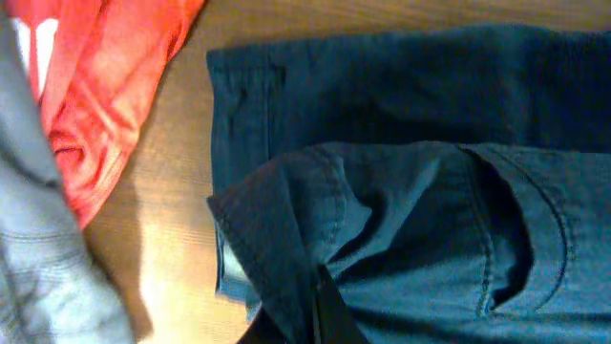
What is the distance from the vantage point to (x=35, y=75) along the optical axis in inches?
7.73

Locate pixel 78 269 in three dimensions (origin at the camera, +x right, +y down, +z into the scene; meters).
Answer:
(-0.153, 0.065, 0.206)

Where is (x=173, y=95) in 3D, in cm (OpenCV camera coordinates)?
(-9.7, -5.7, 22.5)

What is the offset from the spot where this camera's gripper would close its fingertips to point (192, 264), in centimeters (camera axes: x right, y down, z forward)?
(-8.8, 3.8, 14.7)

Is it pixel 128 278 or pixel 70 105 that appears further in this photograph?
pixel 128 278

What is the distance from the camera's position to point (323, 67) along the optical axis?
21.4 centimetres

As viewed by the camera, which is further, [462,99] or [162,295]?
[162,295]

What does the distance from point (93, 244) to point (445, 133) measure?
273 mm

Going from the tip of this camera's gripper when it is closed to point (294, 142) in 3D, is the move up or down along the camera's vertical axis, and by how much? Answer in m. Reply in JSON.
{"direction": "up", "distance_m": 0.055}

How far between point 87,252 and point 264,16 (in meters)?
0.210

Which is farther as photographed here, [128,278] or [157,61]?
[128,278]

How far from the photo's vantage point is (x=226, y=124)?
0.221 m

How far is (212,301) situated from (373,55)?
0.733ft

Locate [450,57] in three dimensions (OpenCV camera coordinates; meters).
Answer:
(0.101, -0.081, 0.216)

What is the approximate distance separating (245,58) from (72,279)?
0.627ft

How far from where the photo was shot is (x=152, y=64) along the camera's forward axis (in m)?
0.215

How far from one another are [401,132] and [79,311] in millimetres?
257

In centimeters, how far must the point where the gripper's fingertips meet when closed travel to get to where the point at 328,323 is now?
3.5

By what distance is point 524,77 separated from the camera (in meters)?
0.221

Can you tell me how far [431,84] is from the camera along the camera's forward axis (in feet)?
0.707

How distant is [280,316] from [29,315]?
0.815 feet

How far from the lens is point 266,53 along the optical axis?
8.67 inches

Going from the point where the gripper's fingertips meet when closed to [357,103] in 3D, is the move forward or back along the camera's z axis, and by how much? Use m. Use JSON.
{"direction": "forward", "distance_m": 0.119}

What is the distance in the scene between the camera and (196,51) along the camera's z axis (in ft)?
0.730

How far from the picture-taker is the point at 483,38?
0.711 ft
